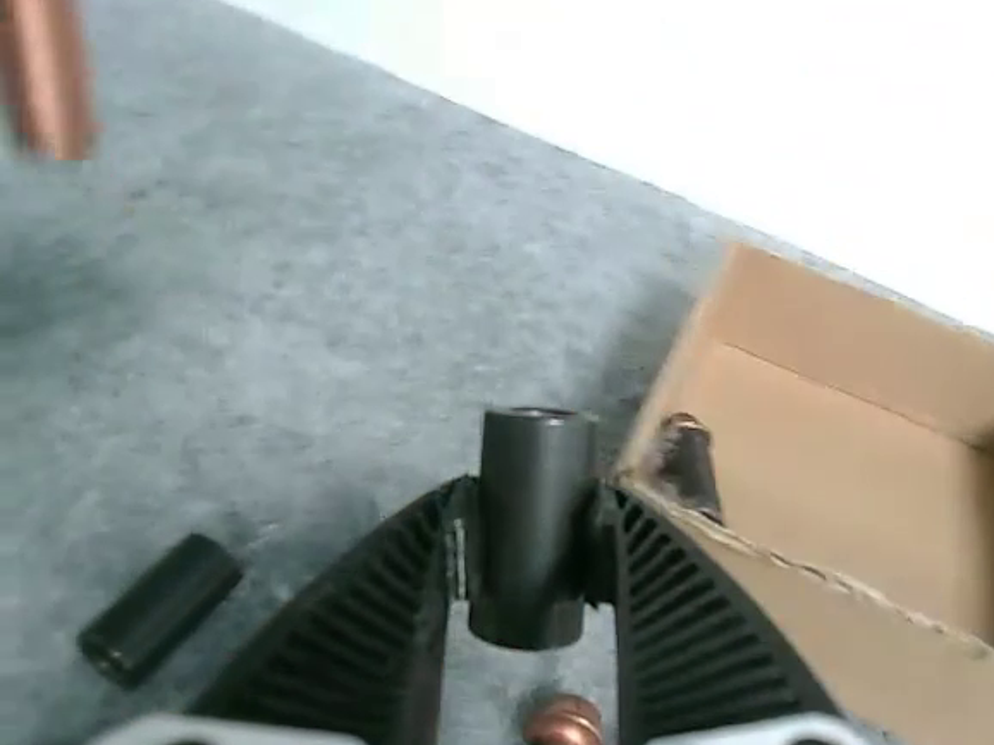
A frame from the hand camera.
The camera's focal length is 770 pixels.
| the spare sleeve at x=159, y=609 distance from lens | 18.7 cm |
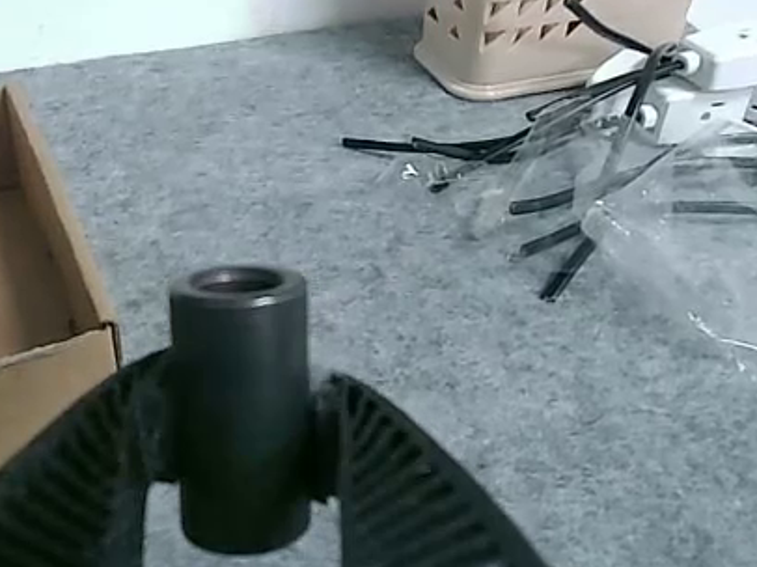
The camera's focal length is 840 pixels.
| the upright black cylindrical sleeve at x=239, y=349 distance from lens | 11.3 cm |
